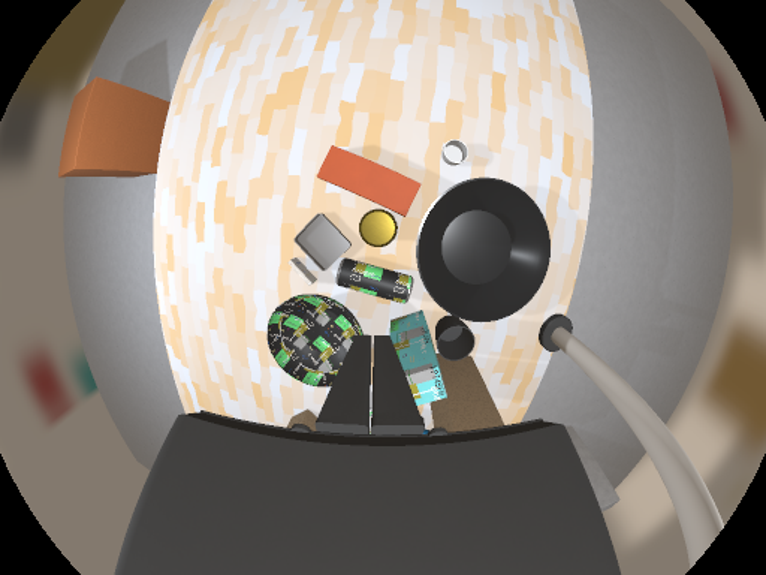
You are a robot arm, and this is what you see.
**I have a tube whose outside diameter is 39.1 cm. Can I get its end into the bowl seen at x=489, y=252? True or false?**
false

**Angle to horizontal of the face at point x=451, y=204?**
approximately 52°

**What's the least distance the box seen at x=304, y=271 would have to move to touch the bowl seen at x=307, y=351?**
approximately 1.8 cm

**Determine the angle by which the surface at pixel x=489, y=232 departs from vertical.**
approximately 90°

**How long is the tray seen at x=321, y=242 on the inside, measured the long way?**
approximately 8.4 cm

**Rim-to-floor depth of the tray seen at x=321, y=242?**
approximately 1.4 cm

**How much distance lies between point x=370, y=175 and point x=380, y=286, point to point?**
approximately 19.0 cm

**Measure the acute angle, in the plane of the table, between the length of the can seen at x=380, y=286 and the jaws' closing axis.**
approximately 14°

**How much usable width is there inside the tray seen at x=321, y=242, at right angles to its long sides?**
approximately 7.1 cm

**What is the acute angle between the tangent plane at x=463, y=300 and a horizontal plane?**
approximately 51°

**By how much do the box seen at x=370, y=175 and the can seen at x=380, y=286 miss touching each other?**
approximately 9.9 cm

